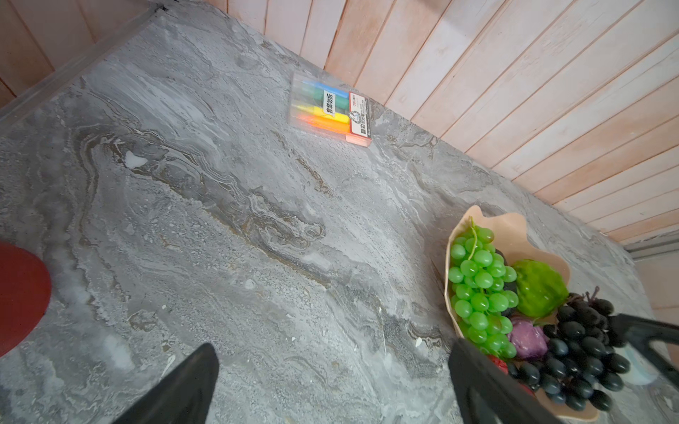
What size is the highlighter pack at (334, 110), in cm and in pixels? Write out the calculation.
Actual size: about 13.2 cm
Edge pixels: (290, 98), (369, 120)
Size in the image = sqrt((369 - 290)^2 + (120 - 98)^2) = 82 px
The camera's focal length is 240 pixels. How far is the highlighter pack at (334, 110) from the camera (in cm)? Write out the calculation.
Depth = focal length * actual size / size in the image = 240 * 13.2 / 82 = 38.6 cm
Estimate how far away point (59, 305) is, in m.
0.194
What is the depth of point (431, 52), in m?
0.393
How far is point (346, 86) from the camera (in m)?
0.446
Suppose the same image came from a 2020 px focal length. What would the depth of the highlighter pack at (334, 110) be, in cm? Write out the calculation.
Depth = focal length * actual size / size in the image = 2020 * 13.2 / 82 = 325.2 cm
